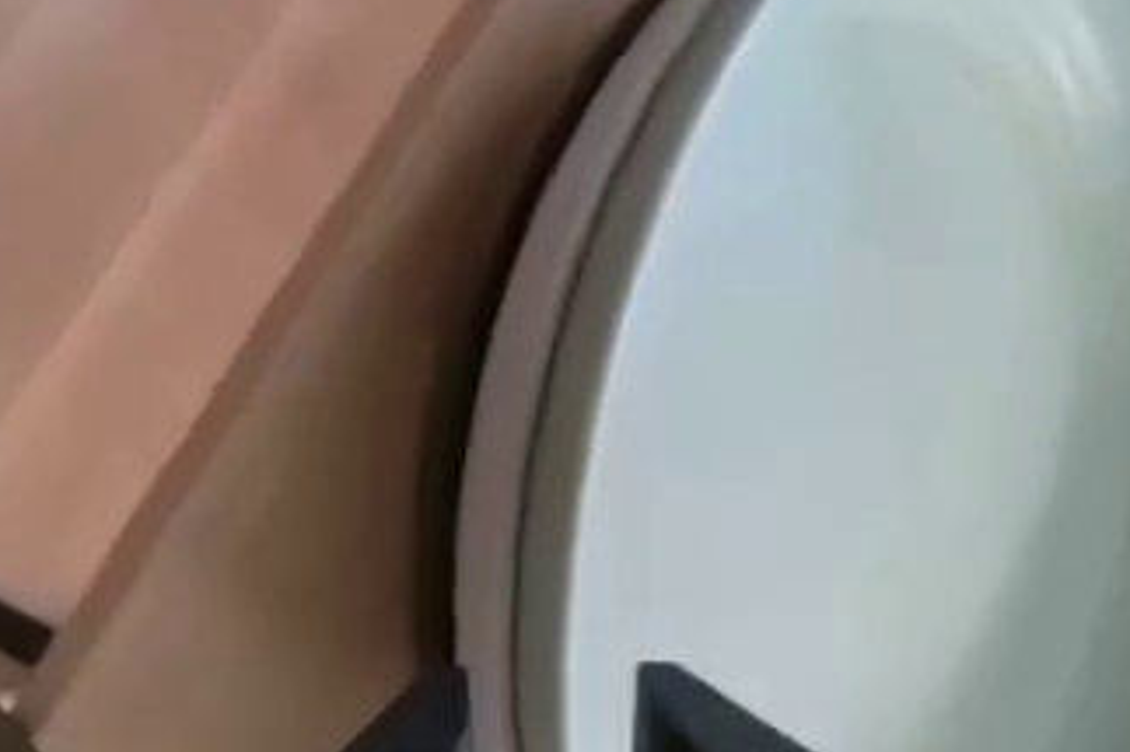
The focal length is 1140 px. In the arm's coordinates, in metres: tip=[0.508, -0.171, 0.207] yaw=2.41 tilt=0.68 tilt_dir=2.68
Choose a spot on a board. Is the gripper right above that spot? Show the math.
Board: at (337, 445)
Spot straight below the gripper: (282, 593)
Error right in the image ~ 0.010 m
Error up in the image ~ 0.019 m
Image right, in the arm's axes = (cos(yaw), sin(yaw)) = (cos(2.41), sin(2.41)) = (-0.744, 0.668)
Image up, in the arm's axes = (-sin(yaw), cos(yaw)) = (-0.668, -0.744)
Move = error right * image right + error up * image up = 0.010 * (-0.744, 0.668) + 0.019 * (-0.668, -0.744) = (-0.020, -0.007) m
Goal = tip + move = (0.508, -0.171) + (-0.020, -0.007) = (0.488, -0.178) m
Length of the move = sqrt((-0.020)**2 + (-0.007)**2) = 0.021 m
Lined up (within 0.02 m)? 0.021 >= 0.02, so no
